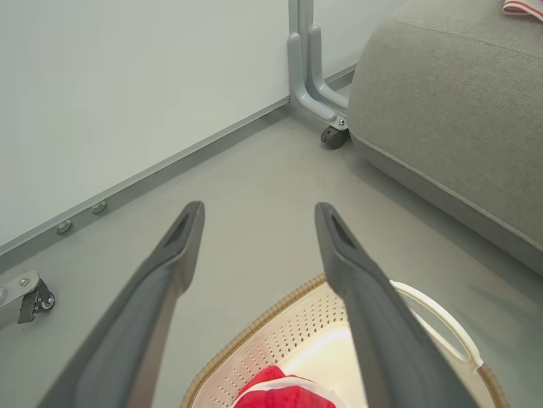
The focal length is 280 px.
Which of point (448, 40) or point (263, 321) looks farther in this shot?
point (448, 40)

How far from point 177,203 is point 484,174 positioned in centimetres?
55.4

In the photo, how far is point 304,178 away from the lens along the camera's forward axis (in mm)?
643

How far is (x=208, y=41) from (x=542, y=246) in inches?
24.48

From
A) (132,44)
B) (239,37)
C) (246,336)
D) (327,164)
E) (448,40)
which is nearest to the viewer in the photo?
(246,336)

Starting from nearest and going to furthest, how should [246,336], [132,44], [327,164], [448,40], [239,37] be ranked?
[246,336]
[448,40]
[132,44]
[239,37]
[327,164]

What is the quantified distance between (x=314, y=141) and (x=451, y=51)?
38.0 centimetres

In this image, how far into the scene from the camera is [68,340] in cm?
44.2

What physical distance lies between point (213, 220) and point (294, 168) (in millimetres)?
230

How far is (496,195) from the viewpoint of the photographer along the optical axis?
39.4 centimetres

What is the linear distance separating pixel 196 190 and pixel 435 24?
20.70 inches

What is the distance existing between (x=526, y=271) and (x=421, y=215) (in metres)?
0.176

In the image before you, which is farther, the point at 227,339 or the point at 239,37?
the point at 239,37

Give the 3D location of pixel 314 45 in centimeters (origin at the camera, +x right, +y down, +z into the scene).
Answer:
(10.5, -38.9, 67.4)

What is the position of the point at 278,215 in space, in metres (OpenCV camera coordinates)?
(0.015, 0.023, 0.583)

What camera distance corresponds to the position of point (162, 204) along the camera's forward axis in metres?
0.621

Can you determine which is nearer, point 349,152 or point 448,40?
point 448,40

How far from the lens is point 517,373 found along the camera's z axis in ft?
1.233

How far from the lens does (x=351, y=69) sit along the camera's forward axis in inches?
32.60

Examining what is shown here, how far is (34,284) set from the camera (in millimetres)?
436

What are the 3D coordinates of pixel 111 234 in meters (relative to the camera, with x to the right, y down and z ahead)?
(-0.344, 0.067, 0.577)

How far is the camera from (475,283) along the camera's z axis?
1.513ft

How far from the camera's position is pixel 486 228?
441 mm
